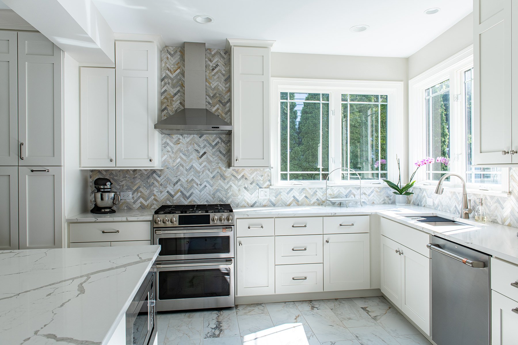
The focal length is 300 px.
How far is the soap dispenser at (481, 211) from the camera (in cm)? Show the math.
Edge pixels: (481, 198), (480, 221)
Actual size ≈ 18.9 cm
Apparent size = √((481 − 480)² + (221 − 198)²) = 23 px
Distance = focal length × actual size ÷ apparent size = 300 × 18.9 ÷ 23 = 246.5 cm
